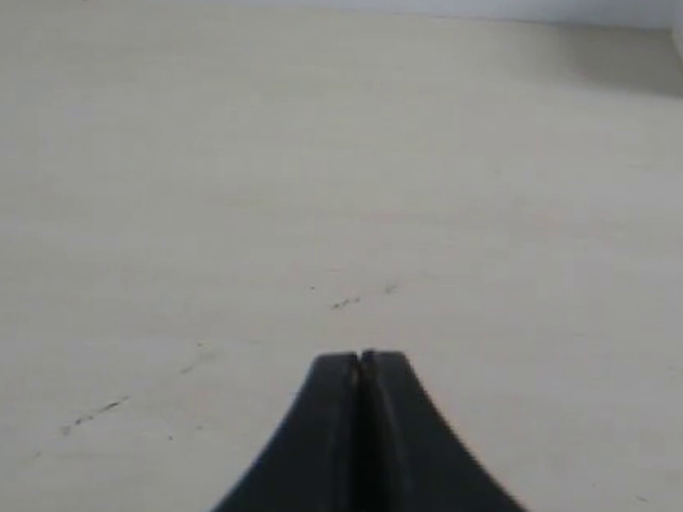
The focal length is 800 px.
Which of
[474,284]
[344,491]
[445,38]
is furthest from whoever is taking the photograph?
[445,38]

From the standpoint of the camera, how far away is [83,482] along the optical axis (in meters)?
0.30

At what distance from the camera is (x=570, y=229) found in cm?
43.6

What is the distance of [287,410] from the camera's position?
333 mm

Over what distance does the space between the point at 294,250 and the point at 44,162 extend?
0.545 ft

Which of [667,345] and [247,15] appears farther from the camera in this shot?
[247,15]

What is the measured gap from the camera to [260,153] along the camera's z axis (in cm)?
48.6

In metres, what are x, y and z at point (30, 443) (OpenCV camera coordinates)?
(-0.120, 0.072, 0.318)

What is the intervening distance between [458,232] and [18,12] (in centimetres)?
42.0

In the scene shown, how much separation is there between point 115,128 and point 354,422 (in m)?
0.44

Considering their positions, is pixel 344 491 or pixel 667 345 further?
pixel 667 345

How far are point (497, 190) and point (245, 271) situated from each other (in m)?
0.16

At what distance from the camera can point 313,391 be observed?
0.10 meters

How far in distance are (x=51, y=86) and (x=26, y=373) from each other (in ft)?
0.86

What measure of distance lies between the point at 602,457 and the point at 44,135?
1.199 ft

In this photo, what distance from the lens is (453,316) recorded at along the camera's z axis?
1.245 feet

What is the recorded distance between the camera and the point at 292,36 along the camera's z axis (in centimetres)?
61.9

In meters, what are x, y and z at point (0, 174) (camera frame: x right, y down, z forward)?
(-0.194, -0.047, 0.457)

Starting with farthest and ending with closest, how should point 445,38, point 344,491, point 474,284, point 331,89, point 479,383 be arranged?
point 445,38
point 331,89
point 474,284
point 479,383
point 344,491

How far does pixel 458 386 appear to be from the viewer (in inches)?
13.67

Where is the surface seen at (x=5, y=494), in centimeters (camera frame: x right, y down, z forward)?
(-12.1, 8.6, 30.0)

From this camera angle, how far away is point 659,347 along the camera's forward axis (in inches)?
14.53

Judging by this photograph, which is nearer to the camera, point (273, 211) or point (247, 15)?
point (273, 211)
